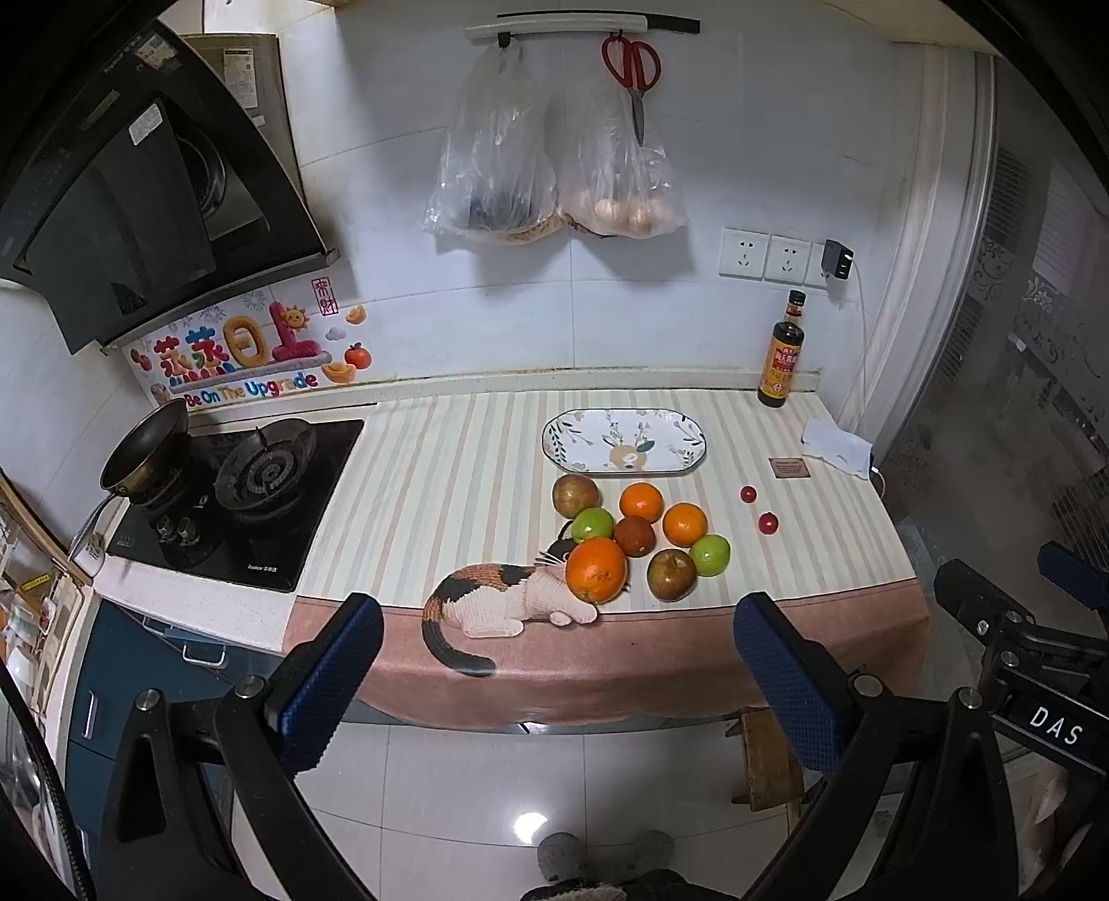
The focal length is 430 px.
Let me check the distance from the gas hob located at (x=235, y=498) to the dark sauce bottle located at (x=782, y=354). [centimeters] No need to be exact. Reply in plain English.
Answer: About 105 centimetres.
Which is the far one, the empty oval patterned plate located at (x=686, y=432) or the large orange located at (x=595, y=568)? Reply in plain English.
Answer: The empty oval patterned plate is deeper.
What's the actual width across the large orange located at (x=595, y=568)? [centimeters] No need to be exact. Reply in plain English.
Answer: Best guess: 7 centimetres.
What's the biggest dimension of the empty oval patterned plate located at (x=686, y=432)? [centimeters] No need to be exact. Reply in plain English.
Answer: Probably 28 centimetres.
